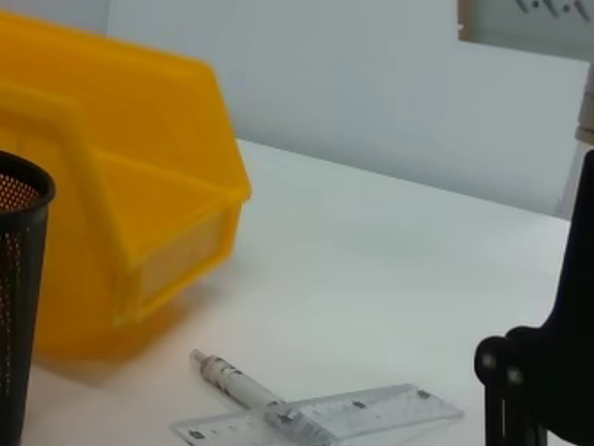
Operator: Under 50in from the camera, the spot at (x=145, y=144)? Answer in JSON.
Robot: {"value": true}
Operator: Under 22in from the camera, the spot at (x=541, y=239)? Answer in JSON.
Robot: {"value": false}
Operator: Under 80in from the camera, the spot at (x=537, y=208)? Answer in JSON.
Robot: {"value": true}
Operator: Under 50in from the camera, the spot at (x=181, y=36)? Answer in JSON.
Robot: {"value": true}
